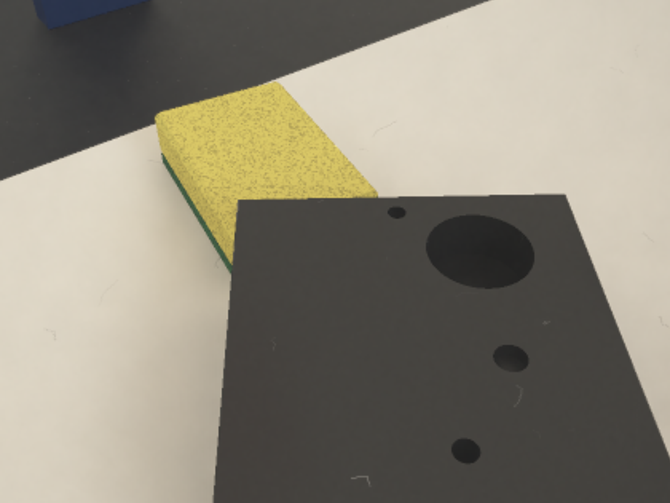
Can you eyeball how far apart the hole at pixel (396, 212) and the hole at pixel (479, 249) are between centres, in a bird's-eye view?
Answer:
1 inch
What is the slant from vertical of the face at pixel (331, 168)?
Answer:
90°
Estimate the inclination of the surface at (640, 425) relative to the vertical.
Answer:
90°
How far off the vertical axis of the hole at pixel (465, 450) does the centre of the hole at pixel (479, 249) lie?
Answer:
3 inches
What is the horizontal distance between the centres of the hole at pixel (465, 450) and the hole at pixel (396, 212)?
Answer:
3 inches
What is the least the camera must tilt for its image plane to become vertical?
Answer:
43°
